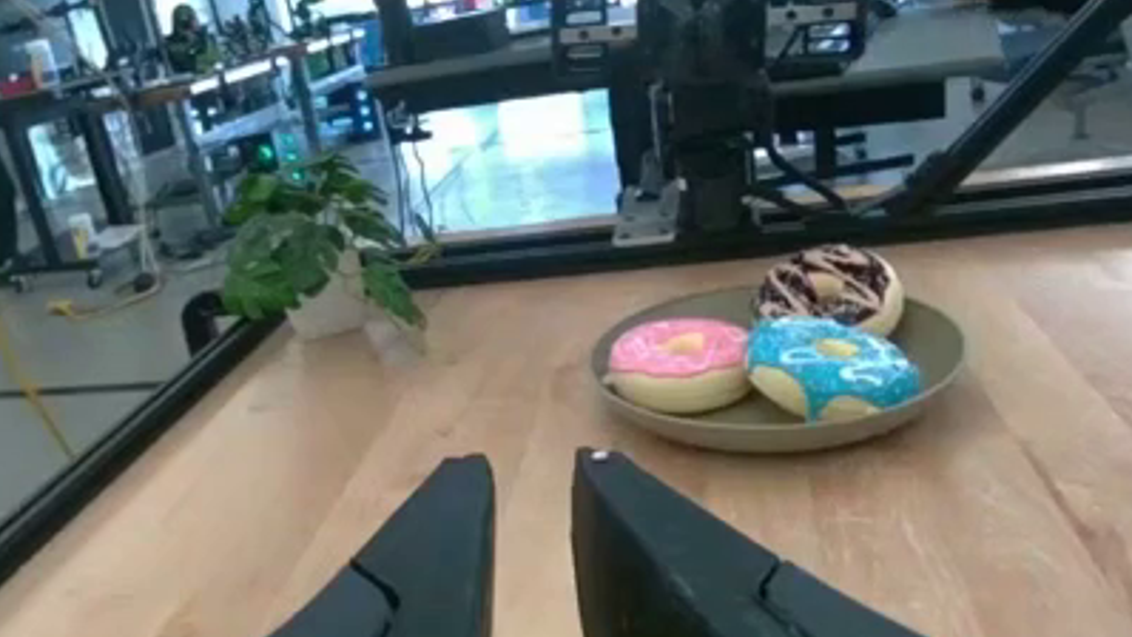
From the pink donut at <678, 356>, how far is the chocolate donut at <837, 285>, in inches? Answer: 4.6 inches
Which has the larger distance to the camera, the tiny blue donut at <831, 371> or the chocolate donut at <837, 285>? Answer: the chocolate donut
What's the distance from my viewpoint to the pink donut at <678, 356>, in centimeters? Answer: 50.0 centimeters
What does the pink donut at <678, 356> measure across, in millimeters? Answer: 70 millimeters
